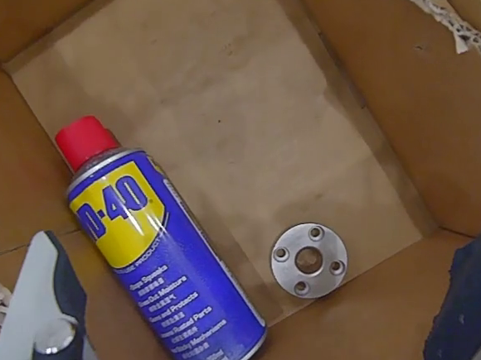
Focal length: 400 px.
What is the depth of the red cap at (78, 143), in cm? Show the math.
Physical size ≈ 3.3 cm
Opposite edges: (61, 153), (106, 128)
Apparent size = sqrt((106 - 61)^2 + (153 - 128)^2) = 51 px
Depth = focal length * physical size / apparent size = 400 * 3.3 / 51 = 25.9 cm
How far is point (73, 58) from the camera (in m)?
0.296
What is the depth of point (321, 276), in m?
0.299
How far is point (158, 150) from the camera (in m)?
0.303
